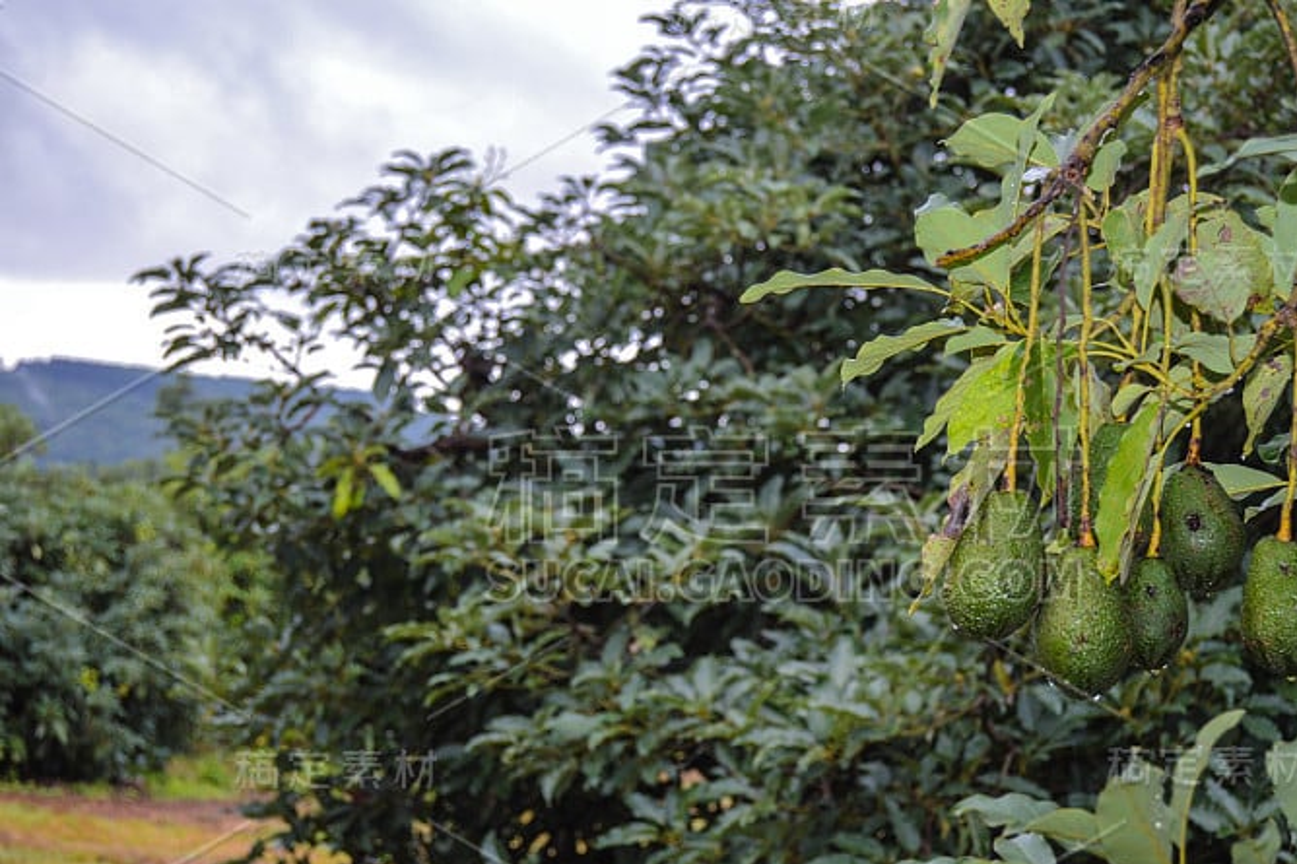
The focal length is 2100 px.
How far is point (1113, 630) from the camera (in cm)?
140.1
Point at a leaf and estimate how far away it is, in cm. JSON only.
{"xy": [837, 282], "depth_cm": 142.4}
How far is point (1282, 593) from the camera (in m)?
1.449
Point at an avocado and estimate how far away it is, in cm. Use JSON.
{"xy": [1082, 624], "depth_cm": 139.6}
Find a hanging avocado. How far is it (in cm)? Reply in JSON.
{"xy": [997, 567], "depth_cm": 141.1}
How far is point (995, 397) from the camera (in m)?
1.491
